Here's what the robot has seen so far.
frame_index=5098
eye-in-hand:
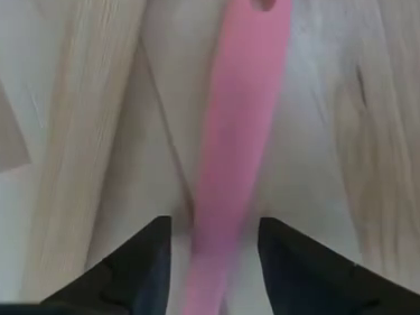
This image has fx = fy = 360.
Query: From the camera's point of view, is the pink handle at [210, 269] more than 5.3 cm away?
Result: Yes
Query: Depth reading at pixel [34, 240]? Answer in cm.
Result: 11.1
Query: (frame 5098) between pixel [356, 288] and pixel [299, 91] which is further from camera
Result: pixel [299, 91]
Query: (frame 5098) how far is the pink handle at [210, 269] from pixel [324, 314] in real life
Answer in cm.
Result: 5.0
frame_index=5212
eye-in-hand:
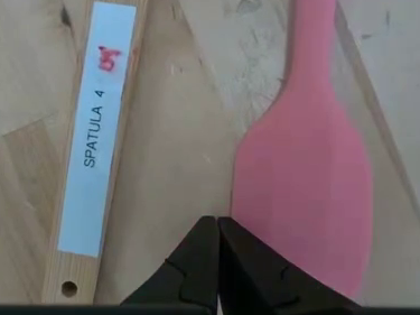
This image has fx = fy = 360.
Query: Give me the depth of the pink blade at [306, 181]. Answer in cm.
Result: 10.2
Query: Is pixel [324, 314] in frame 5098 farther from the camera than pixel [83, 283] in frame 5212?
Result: No
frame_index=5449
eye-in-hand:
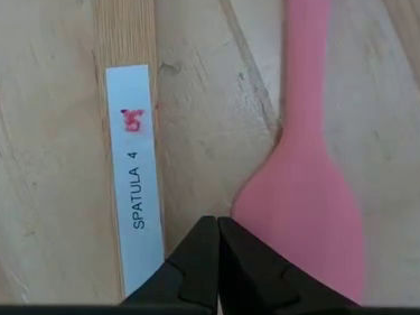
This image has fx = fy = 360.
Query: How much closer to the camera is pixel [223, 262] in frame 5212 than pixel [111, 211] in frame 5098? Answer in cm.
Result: 2.4
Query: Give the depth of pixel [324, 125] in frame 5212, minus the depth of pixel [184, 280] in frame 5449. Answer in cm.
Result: 3.8
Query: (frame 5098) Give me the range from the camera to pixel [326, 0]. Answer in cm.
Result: 9.7
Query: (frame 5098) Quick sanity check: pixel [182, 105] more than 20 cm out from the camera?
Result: No
